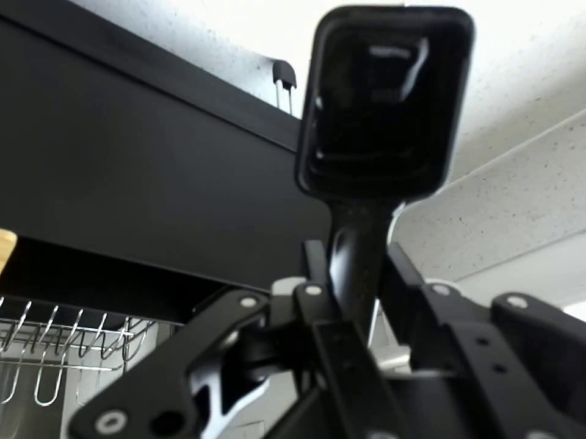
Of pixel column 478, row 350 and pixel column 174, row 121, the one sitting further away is pixel column 174, row 121.
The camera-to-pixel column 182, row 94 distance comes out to 24 centimetres.
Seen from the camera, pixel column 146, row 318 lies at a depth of 23 centimetres.
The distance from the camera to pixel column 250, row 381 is 12 centimetres.
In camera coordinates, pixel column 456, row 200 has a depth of 49 centimetres.
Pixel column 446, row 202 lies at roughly 50 centimetres from the camera.
